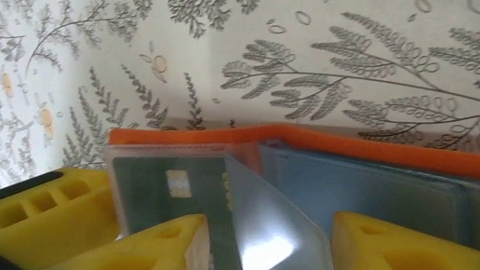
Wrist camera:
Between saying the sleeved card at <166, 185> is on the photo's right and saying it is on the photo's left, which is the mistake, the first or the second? the first
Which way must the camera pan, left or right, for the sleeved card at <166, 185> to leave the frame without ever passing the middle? right
